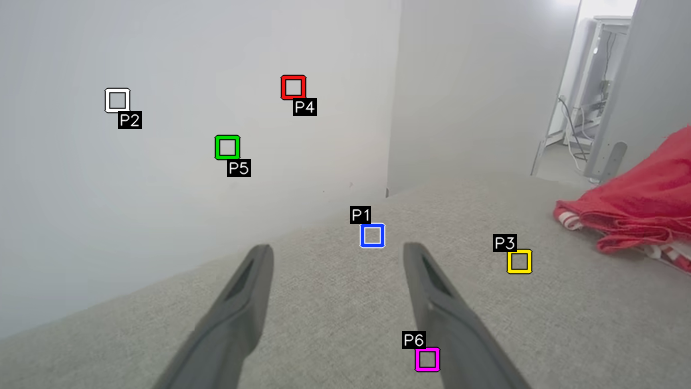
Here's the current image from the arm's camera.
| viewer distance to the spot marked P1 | 31.9 cm. |
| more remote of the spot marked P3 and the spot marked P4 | The spot marked P4. |
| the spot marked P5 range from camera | 44.3 cm. |
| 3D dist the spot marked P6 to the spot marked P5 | 36.6 cm. |
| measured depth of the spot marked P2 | 34.6 cm. |
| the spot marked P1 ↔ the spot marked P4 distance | 27.5 cm. |
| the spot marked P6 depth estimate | 18.4 cm. |
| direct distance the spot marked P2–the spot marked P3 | 42.6 cm. |
